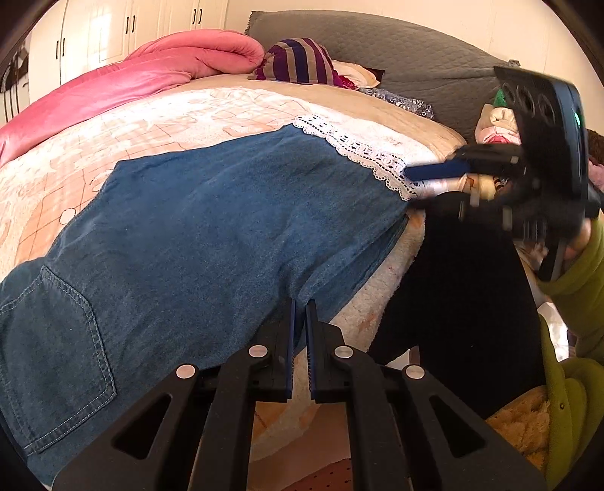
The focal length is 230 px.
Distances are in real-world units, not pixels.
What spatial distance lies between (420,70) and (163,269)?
4.800ft

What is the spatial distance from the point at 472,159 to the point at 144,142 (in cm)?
41.4

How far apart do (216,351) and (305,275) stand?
0.073m

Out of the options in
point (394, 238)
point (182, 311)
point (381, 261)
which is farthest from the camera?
point (394, 238)

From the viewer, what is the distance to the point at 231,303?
124 mm

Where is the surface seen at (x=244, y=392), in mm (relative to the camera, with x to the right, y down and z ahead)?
(-16, 41, 55)

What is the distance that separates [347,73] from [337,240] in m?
1.246

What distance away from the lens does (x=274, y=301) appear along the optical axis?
0.431 ft

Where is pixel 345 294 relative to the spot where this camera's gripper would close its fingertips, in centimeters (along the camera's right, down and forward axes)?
(3.1, -0.4, 2.4)

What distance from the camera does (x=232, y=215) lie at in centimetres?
16.6

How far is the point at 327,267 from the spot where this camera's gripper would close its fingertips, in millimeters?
36

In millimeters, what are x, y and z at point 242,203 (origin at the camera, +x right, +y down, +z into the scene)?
(-46, -37, 178)

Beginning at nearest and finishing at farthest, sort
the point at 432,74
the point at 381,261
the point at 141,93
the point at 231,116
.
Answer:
the point at 381,261, the point at 231,116, the point at 141,93, the point at 432,74

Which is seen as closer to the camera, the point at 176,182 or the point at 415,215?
the point at 176,182

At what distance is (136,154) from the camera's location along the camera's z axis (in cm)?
24.6

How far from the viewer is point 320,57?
86.4 cm

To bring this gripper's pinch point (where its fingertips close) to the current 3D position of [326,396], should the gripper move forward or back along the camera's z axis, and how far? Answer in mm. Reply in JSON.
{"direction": "back", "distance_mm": 66}

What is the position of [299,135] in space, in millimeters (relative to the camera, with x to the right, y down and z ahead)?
(-1, -149, 277)

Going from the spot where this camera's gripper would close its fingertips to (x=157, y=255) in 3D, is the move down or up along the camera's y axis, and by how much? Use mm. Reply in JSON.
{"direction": "up", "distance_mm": 31}

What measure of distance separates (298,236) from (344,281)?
4.4cm

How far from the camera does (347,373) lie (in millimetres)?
69

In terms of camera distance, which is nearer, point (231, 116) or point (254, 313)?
point (254, 313)

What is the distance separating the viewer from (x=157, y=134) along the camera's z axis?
0.296 metres

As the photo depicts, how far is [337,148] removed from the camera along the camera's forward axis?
26.6 centimetres

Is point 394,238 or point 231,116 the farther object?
point 231,116

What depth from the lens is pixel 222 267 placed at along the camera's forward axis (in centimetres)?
13.8

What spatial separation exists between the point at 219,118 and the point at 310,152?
0.756 feet
